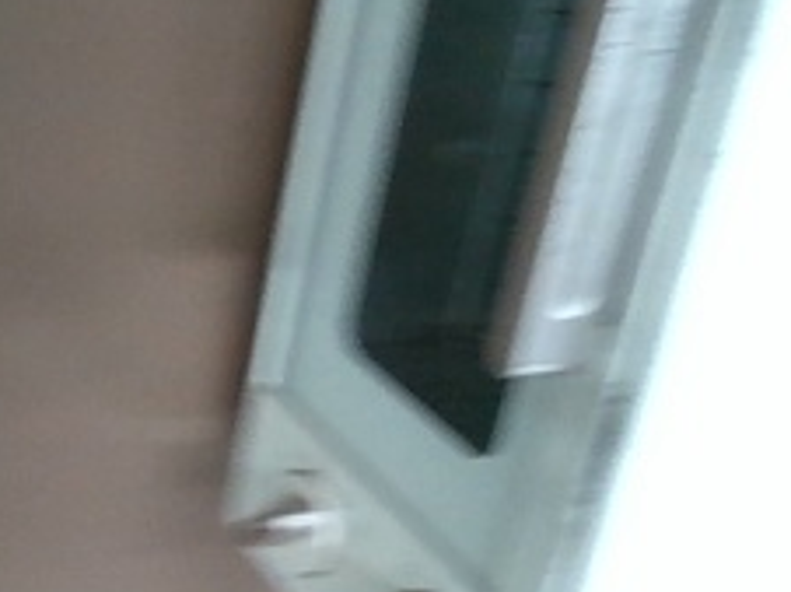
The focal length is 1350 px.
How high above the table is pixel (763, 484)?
0.207m
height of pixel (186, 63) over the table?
0.000m
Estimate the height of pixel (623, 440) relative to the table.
0.203m
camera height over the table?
0.414m
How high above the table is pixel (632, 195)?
0.189m
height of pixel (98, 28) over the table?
0.000m
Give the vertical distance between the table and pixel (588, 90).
0.186m
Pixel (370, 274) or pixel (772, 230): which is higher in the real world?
pixel (772, 230)
